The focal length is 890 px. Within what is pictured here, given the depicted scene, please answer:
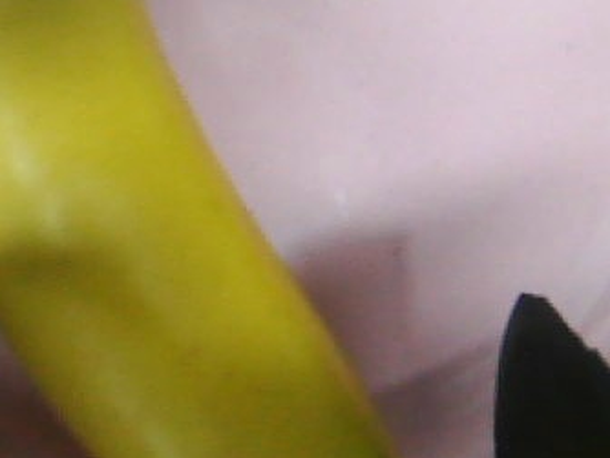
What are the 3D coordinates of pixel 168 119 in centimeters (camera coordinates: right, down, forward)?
(-1.8, -1.4, 11.4)

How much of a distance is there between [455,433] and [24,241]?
8.9 centimetres

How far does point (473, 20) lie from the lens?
16.3 cm

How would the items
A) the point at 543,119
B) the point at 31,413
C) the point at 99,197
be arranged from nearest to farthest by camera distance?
the point at 99,197 → the point at 31,413 → the point at 543,119

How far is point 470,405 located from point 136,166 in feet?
0.27

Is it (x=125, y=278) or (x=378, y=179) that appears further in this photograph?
(x=378, y=179)

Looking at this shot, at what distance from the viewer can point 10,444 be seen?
13.8 cm

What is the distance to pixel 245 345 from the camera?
0.12m

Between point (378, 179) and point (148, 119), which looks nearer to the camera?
point (148, 119)

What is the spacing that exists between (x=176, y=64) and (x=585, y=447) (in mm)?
90

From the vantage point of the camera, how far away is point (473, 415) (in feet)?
0.54

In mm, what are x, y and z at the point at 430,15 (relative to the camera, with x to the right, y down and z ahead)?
(22, -38, 161)

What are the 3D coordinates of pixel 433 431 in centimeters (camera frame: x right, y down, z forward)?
(2.2, 3.5, 16.2)

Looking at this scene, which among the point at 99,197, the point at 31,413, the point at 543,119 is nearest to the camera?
the point at 99,197

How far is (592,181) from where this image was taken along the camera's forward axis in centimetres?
17.0

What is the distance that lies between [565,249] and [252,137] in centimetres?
6.1

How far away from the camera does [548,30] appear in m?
0.17

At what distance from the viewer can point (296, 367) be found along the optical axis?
4.75 inches

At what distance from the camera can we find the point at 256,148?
15.3 cm

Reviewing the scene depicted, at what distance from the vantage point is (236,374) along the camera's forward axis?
11.5cm

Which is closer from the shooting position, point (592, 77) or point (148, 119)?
point (148, 119)

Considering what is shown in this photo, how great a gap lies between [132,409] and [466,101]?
0.278ft

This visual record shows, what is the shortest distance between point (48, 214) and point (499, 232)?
0.09m
